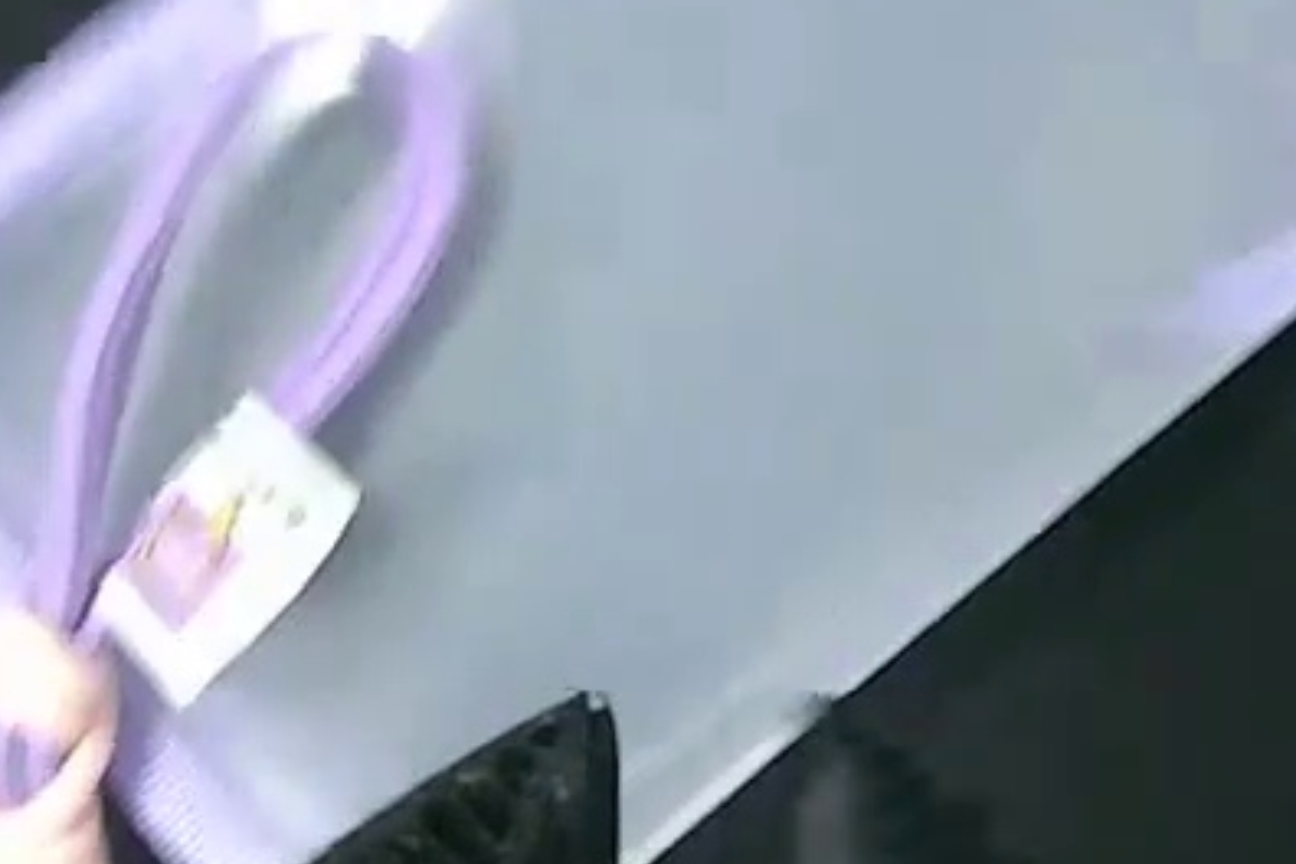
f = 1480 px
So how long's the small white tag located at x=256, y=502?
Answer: About 3.8 cm.
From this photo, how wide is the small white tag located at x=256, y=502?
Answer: About 2.2 cm.
